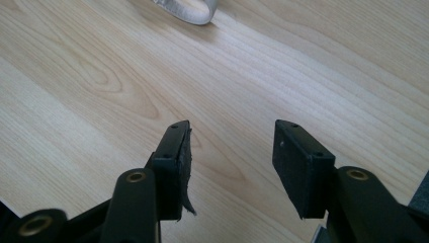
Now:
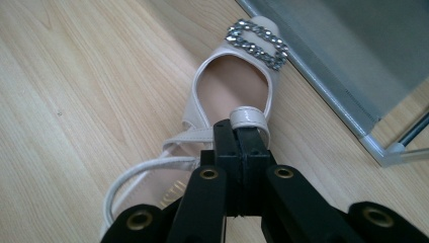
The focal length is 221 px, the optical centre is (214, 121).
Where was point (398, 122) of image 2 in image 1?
out of view
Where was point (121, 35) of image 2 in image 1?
out of view
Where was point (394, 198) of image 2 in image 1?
out of view
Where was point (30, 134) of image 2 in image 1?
out of view
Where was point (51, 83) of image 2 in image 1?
out of view
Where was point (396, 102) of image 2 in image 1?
out of view
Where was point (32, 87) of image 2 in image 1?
out of view
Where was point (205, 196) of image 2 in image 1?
on the gripper
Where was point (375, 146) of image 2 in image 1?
out of view
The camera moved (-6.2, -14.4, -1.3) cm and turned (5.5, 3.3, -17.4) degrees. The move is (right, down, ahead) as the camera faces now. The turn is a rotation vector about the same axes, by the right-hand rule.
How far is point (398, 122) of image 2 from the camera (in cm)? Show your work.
Match in image 1: out of view, so can't triangulate
Estimated depth ≈ 23.0 cm
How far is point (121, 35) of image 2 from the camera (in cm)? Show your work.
Match in image 1: out of view, so can't triangulate
Estimated depth ≈ 22.8 cm
